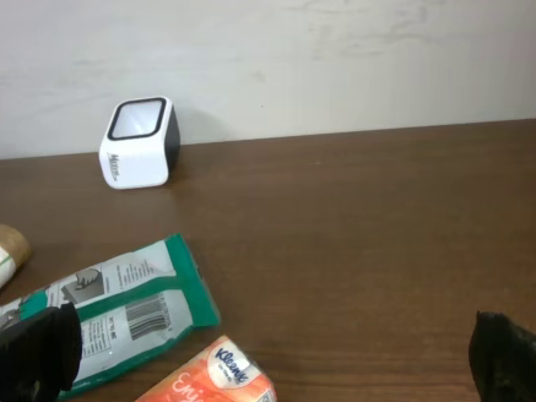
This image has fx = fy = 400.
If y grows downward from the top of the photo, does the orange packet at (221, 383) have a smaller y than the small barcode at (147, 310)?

no

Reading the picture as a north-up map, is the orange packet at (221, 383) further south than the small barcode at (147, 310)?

yes

